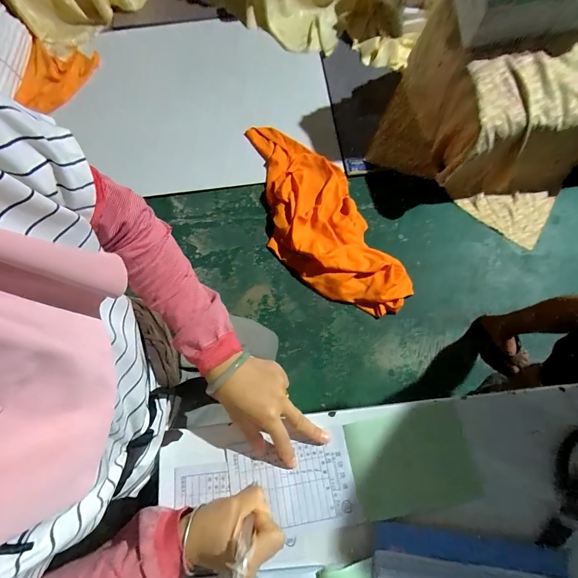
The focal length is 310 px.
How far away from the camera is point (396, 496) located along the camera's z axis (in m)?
0.357

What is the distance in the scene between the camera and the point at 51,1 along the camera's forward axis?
5.692 feet

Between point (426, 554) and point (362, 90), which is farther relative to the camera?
point (362, 90)

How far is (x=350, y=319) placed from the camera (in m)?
1.288

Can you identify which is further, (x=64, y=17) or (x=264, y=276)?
(x=64, y=17)

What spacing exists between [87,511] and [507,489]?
43.1 cm

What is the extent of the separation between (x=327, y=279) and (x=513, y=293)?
0.762m

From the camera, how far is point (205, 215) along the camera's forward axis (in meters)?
1.483

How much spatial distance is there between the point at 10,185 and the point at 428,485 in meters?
0.480

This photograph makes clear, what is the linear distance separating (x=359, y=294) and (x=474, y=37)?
1038 millimetres

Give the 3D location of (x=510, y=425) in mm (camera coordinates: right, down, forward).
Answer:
(271, 167, 373)

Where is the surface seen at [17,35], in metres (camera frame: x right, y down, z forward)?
(-1.573, -1.468, 1.770)

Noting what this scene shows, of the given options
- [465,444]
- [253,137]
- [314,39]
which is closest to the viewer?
[465,444]

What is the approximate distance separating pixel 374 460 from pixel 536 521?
0.183 metres

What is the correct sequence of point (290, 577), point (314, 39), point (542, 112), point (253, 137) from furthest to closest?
point (314, 39)
point (253, 137)
point (542, 112)
point (290, 577)

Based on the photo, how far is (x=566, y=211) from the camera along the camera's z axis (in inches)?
55.43

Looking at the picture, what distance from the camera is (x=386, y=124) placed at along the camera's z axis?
5.385 ft

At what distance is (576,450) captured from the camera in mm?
366

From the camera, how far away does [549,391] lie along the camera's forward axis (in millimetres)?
388

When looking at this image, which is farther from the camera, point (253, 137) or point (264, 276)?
point (253, 137)

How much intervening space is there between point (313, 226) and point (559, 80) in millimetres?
1032

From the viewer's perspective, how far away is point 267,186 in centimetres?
147.5

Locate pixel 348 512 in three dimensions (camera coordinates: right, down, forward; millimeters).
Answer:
(69, 259, 353)
